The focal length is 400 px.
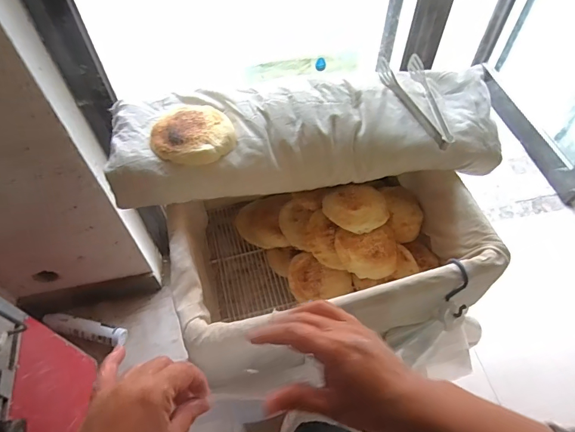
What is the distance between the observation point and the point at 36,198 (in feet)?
3.26

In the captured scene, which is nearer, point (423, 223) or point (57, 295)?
point (423, 223)

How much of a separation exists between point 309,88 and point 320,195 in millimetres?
218

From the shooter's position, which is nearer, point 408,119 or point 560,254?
point 408,119

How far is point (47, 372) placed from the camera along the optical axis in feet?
2.90

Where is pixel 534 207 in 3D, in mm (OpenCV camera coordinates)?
(1016, -33, 1640)

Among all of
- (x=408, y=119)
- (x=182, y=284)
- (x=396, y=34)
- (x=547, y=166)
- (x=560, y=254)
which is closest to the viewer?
(x=182, y=284)

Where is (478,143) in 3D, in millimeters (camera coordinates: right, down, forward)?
(359, -136, 749)

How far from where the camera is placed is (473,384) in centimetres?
124.0

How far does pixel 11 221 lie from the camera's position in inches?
41.19

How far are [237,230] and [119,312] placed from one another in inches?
29.79

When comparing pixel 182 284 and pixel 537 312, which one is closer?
pixel 182 284

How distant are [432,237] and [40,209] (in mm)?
976

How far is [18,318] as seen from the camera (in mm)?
820

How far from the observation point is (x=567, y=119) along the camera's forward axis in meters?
1.61

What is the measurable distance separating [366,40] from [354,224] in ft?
1.59

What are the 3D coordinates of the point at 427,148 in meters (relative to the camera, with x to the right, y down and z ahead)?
(0.259, -0.124, 0.736)

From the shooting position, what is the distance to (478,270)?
0.65 meters

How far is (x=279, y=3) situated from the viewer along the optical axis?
95.0cm

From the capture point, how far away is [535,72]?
1.78 metres

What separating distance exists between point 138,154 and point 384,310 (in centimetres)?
51.7

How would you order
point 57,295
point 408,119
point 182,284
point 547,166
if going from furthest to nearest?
point 547,166, point 57,295, point 408,119, point 182,284

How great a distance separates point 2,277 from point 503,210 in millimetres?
1781
